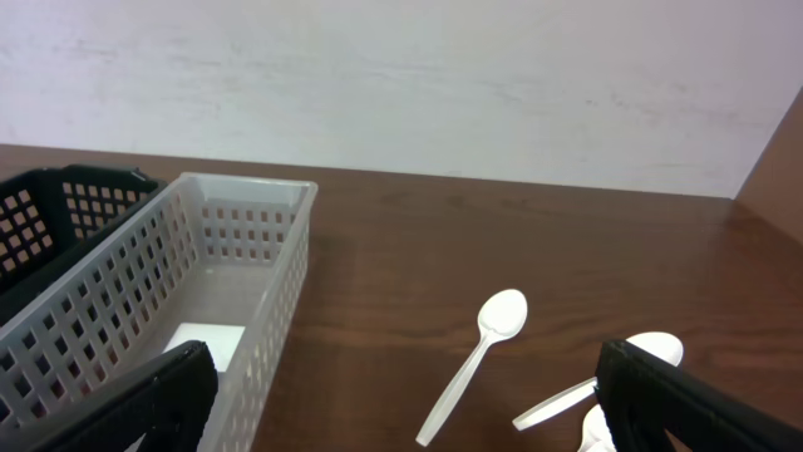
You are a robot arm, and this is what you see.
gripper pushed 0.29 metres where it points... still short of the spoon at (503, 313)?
no

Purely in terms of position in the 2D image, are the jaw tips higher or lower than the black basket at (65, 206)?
In the 2D image, the jaw tips appear lower than the black basket at (65, 206).

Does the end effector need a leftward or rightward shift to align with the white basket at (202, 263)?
Relative to my fingers, the white basket at (202, 263) is on my left.

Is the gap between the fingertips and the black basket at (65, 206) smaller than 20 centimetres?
no

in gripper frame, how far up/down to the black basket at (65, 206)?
The gripper's vertical error to the black basket at (65, 206), expressed in its own frame, is 2.5 inches down.

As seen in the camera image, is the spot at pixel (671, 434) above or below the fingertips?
In the camera image, the spot at pixel (671, 434) is below the fingertips.

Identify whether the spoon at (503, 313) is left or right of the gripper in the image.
To line up with the spoon at (503, 313), the gripper must shift right.

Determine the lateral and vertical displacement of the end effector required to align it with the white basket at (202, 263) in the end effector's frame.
Aligning the claw with the white basket at (202, 263) in the gripper frame takes 7.5 inches to the left and 4.9 inches down.

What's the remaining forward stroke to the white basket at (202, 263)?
The forward offset of the white basket at (202, 263) from the gripper's fingertips along the gripper's pointing direction is 10.5 inches.

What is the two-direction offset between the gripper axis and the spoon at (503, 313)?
In the tool frame, pointing the fingers straight at the spoon at (503, 313) calls for a shift of 3.6 inches to the right and 5.8 inches down.

